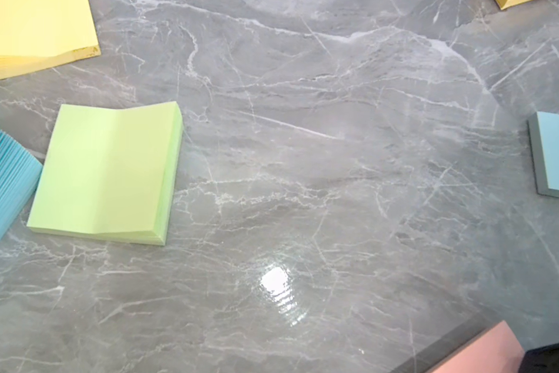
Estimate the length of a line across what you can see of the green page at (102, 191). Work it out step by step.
Real size ≈ 7.7 cm
Edges: (96, 238), (113, 109)
Apparent size = √((113 − 96)² + (238 − 109)²) = 130 px
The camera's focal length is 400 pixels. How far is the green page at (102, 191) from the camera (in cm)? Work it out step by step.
Distance = focal length × real size ÷ apparent size = 400 × 7.7 ÷ 130 = 23.7 cm
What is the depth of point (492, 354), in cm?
20.3
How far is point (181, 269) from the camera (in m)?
0.221
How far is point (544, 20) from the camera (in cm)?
29.4
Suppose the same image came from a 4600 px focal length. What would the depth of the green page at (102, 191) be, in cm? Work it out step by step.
Distance = focal length × real size ÷ apparent size = 4600 × 7.7 ÷ 130 = 272.5 cm
